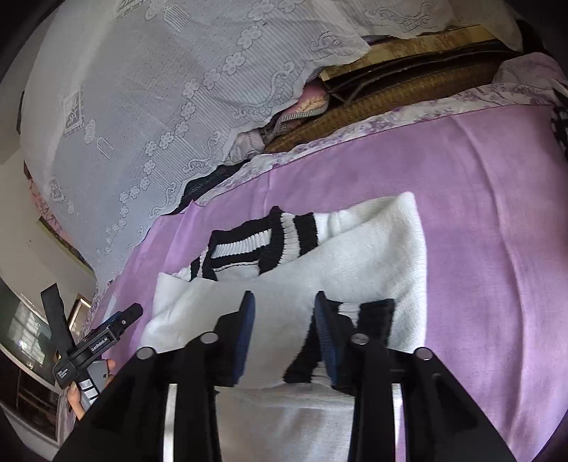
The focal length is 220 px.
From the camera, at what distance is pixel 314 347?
0.136 m

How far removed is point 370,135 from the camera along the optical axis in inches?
8.82

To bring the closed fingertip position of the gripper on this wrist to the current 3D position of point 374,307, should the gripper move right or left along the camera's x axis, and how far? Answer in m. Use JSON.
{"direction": "right", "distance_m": 0.054}

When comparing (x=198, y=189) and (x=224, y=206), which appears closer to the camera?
(x=224, y=206)

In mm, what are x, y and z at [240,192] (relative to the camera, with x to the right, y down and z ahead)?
(-76, -83, 353)

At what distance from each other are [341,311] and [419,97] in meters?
0.394

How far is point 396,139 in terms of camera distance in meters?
0.195

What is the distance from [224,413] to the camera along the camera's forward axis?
137 millimetres

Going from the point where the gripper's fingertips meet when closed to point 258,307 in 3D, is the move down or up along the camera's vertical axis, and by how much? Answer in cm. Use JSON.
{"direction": "down", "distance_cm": 2.3}

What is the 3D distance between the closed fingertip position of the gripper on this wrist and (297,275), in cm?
6.1

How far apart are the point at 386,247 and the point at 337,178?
106mm

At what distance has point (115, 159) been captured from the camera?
0.489 metres

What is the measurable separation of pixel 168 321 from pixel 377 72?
531mm

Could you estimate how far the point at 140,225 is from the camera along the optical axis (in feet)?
2.131

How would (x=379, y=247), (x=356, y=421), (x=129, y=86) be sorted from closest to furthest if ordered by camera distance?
(x=356, y=421) → (x=379, y=247) → (x=129, y=86)

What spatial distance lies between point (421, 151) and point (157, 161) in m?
0.610

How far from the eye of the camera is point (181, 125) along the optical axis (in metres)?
0.438

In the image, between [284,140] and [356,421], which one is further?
[284,140]

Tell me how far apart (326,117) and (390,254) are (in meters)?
0.337

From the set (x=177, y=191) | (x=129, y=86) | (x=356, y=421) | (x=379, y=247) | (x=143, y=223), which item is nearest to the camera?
(x=356, y=421)

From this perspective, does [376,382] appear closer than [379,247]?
Yes

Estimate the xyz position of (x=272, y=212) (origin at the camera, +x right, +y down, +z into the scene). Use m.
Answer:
(-0.015, -0.035, 0.259)

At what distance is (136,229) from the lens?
2.164ft

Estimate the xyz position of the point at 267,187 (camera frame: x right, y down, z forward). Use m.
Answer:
(-0.025, -0.078, 0.304)

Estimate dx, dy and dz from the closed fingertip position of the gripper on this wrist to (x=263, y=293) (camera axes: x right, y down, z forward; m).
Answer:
(-0.021, 0.011, 0.069)

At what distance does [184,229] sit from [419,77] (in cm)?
55.7

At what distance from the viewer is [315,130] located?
0.377 metres
